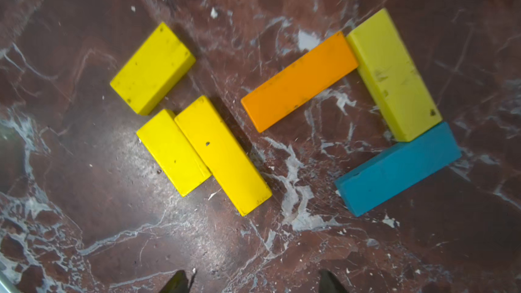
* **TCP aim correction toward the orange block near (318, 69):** Right 0.048 meters; up 0.076 meters
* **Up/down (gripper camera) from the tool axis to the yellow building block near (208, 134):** Up
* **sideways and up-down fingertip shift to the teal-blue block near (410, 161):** Right 0.121 meters; up 0.017 meters
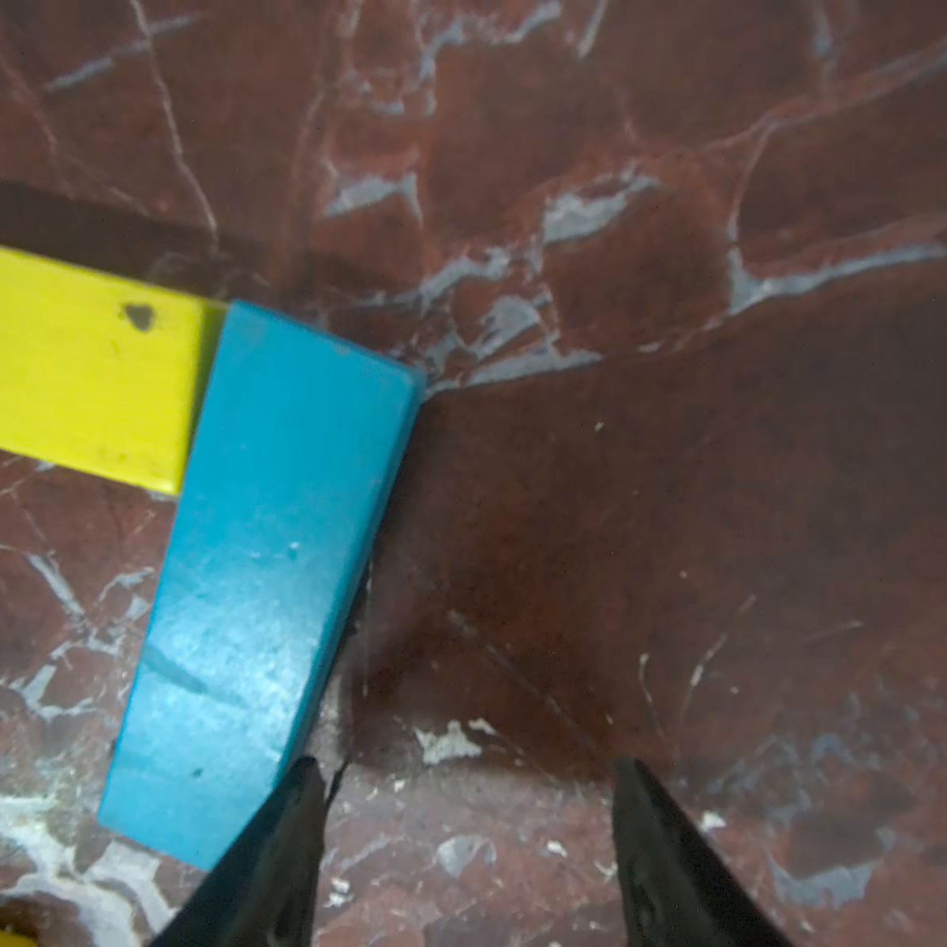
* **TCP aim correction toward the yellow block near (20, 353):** Left 0.068 meters; up 0.067 meters
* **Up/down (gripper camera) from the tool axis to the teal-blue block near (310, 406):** Up
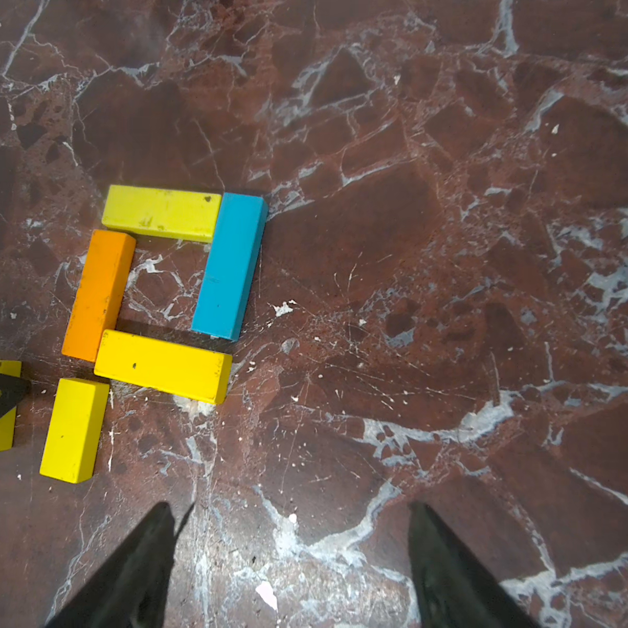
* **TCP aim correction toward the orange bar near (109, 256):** Left 0.129 meters; up 0.010 meters
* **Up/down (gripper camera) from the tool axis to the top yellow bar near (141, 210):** Up
